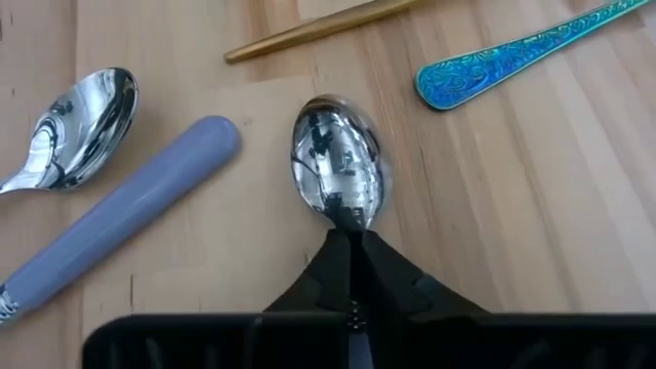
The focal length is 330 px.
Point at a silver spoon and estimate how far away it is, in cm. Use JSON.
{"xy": [83, 126], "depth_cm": 10.1}
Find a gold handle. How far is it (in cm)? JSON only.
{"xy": [270, 46], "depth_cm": 12.5}
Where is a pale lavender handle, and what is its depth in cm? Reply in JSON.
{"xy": [206, 147], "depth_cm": 11.2}
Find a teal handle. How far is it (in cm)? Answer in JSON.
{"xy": [454, 80], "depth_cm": 11.9}
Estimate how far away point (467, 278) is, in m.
0.10
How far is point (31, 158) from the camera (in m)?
0.10
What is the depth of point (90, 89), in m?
0.10
